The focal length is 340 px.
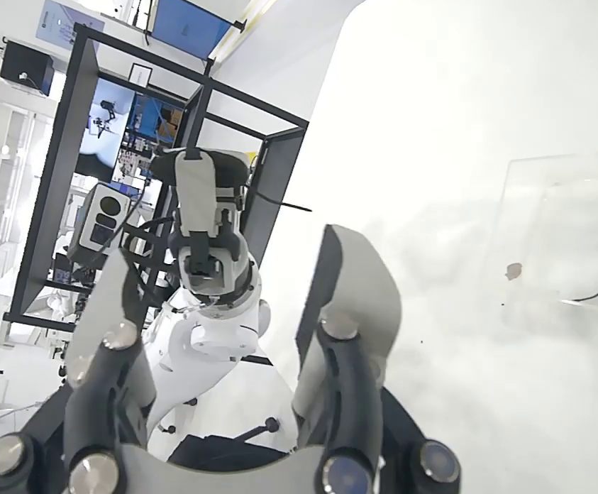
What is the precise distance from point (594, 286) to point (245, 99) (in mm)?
923

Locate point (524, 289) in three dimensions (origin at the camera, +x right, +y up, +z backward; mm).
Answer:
(165, -32, -281)

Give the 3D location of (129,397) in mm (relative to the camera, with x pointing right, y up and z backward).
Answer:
(-38, -35, -75)

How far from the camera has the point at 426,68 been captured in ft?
1.357

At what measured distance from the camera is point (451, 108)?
1.222 feet

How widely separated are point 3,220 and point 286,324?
5.387 meters

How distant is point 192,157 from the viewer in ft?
0.567

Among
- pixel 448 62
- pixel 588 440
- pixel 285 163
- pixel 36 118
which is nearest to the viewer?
pixel 588 440

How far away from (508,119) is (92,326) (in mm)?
357

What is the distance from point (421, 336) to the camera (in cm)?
34.6

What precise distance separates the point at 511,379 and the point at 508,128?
0.203m

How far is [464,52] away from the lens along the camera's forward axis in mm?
371

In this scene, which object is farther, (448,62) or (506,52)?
(448,62)

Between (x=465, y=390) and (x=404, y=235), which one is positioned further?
(x=404, y=235)

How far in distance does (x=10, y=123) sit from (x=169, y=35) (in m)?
2.479

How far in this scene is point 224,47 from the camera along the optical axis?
3.807 metres

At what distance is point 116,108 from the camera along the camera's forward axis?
2.854 meters

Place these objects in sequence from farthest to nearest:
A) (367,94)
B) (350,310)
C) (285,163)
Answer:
(285,163)
(367,94)
(350,310)

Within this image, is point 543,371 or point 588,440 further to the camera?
point 543,371

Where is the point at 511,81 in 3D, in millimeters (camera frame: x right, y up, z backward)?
(189, 146, -321)

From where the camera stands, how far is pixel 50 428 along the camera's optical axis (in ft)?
0.221

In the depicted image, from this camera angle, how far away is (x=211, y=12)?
3175 mm

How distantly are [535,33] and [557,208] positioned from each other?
162mm
